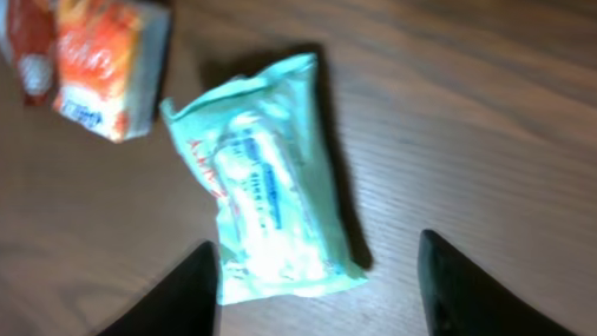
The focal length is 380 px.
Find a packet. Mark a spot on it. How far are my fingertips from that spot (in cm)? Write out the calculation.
Where the fingertips would meet: pixel (308, 268), depth: about 9.5 cm
Packet: pixel (245, 131), depth: about 16.9 cm
Ahead = object depth - fingertip depth = 16.9 - 9.5 = 7.4 cm
Right of the fingertips: about -2.8 cm
Down from the fingertips: about -3.3 cm
Distance = sqrt(ahead^2 + right^2 + down^2) = sqrt(7.4^2 + (-2.8)^2 + (-3.3)^2) = 8.6 cm
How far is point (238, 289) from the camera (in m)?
0.188
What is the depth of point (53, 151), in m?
0.262
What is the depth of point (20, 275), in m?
0.310
